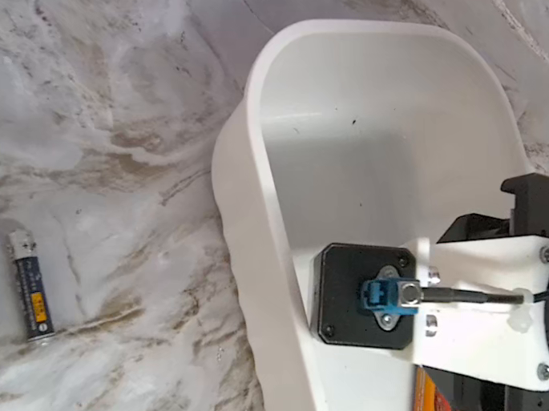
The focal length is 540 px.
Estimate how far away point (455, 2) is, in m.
0.390
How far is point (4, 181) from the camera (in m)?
0.215
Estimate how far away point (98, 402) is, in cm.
21.8
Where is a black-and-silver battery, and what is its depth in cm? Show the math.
Position in the image: (23, 251)
Opposite edges: (20, 230), (42, 337)
Apparent span = √((42 − 20)² + (337 − 230)²) = 109 px
Actual span ≈ 3.9 cm
Depth = focal length × actual span ÷ apparent span = 540 × 3.9 ÷ 109 = 19.3 cm
